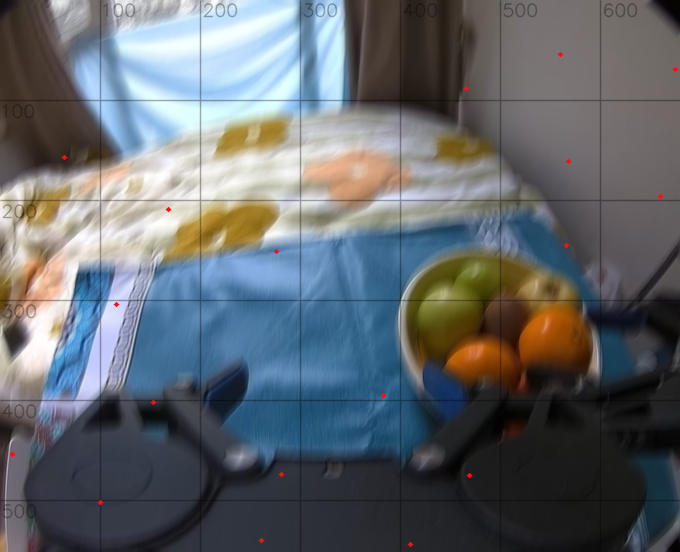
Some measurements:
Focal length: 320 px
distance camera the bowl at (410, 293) about 27.1 cm
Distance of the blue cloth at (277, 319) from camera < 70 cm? yes
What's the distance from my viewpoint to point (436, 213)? about 70.7 cm
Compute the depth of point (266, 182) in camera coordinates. about 79.4 cm
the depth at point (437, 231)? about 37.7 cm
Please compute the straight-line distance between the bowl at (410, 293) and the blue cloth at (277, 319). about 12.7 cm
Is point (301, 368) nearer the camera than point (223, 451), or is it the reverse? point (223, 451)
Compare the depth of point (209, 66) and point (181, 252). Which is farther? point (209, 66)
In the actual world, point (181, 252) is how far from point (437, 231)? about 57.5 cm
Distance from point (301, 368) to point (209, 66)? about 150.7 cm
